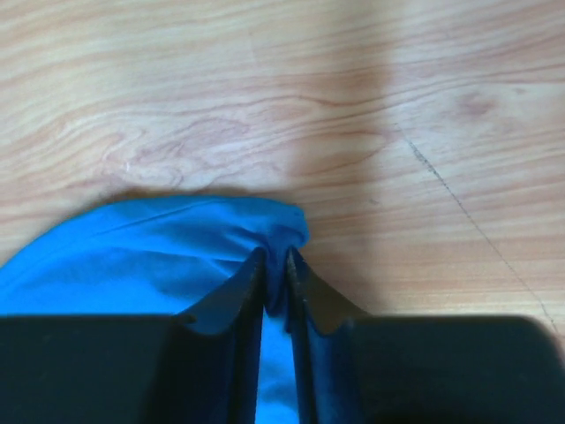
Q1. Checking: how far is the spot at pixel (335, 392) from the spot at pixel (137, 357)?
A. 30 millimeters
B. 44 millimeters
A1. A. 30 millimeters

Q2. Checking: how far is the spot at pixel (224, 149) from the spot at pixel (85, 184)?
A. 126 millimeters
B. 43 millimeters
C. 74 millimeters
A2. C. 74 millimeters

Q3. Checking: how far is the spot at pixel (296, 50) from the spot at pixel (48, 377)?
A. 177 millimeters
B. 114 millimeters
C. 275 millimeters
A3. B. 114 millimeters

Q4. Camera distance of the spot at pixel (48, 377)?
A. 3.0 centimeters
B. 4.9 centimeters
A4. A. 3.0 centimeters

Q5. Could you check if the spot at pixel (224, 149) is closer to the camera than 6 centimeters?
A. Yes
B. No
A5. B. No

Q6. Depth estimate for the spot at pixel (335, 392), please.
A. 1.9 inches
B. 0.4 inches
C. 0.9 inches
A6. A. 1.9 inches

